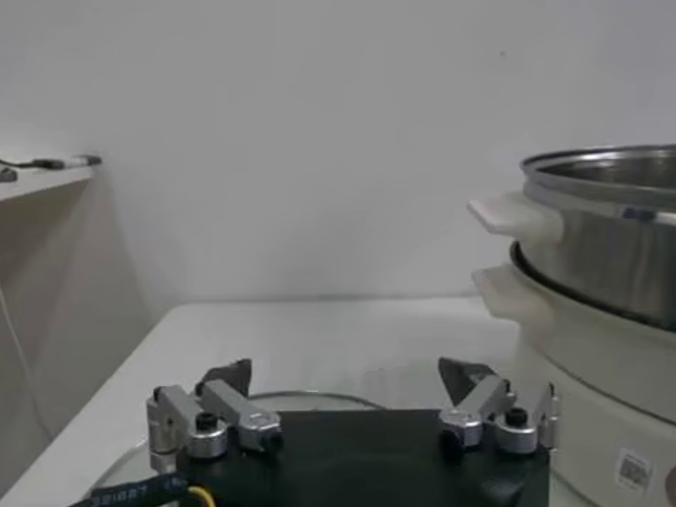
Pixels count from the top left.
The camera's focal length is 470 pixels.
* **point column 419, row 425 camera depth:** 17.7 centimeters
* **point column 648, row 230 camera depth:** 24.4 centimeters
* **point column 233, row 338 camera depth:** 57.7 centimeters
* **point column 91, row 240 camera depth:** 67.5 centimeters
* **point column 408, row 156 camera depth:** 62.8 centimeters
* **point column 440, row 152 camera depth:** 62.4 centimeters
